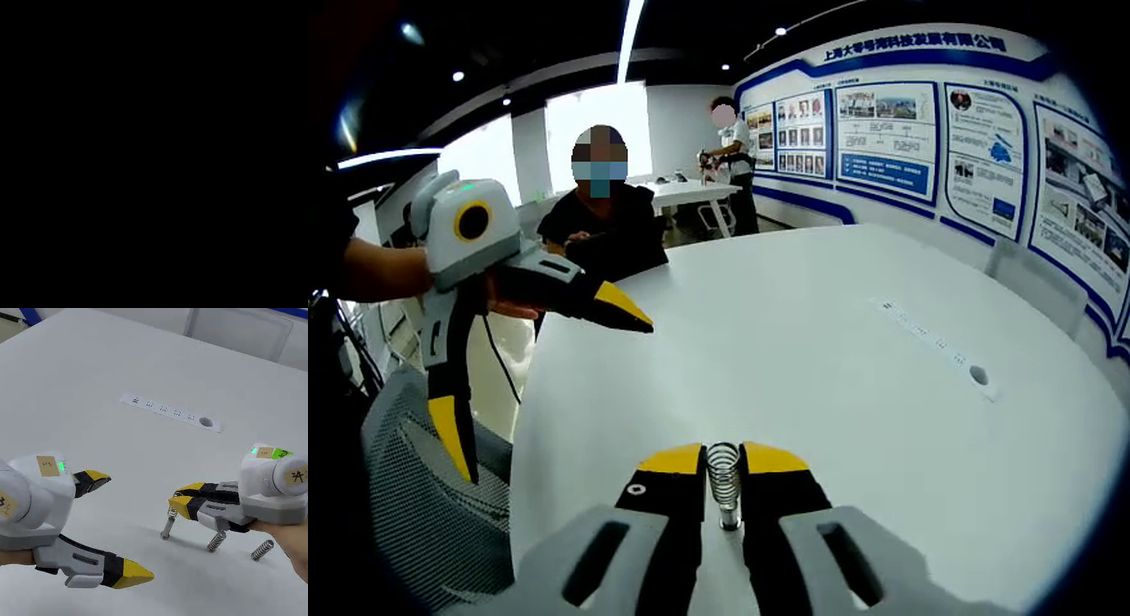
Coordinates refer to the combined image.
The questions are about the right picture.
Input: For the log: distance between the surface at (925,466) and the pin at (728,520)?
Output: 20 cm
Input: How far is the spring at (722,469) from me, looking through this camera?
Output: 11 cm
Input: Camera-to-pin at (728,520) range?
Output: 15 cm
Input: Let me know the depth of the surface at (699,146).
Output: 395 cm
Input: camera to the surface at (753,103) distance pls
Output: 320 cm
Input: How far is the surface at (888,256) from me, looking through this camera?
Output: 65 cm
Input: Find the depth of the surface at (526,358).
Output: 156 cm
